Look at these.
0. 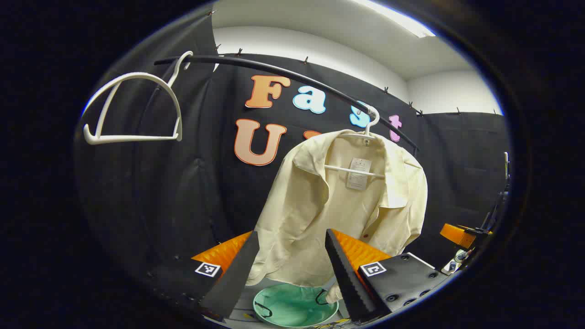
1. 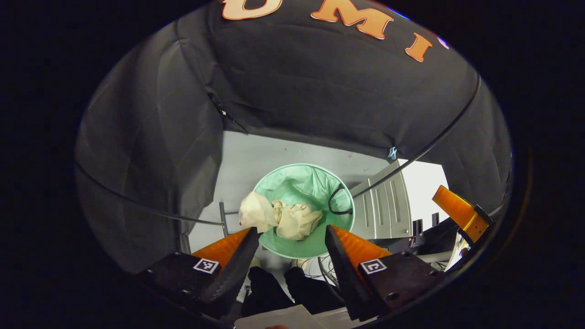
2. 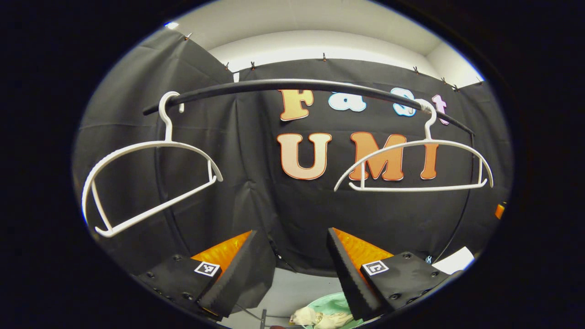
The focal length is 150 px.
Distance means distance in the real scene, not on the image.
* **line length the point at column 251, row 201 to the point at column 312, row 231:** 40.5 centimeters
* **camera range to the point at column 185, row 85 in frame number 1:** 37.4 centimeters
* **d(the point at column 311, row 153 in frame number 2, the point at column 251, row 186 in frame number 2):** 35.1 centimeters
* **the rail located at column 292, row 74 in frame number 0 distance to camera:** 14.3 centimeters
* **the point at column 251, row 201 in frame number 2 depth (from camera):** 70.6 centimeters
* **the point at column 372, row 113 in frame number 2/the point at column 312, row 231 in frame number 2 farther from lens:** the point at column 312, row 231 in frame number 2
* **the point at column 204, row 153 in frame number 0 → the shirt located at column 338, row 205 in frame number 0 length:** 68.6 centimeters
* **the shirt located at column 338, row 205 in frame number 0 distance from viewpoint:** 21.2 centimeters
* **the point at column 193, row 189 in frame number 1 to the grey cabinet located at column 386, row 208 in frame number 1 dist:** 103.7 centimeters
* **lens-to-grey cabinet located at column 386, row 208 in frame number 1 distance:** 59.7 centimeters
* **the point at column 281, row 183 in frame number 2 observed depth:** 75.2 centimeters
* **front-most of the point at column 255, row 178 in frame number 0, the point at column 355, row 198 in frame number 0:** the point at column 355, row 198 in frame number 0
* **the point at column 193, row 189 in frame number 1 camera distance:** 68.3 centimeters
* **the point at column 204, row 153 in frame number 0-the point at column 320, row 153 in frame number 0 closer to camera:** the point at column 320, row 153 in frame number 0
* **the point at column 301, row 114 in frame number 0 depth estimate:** 66.3 centimeters
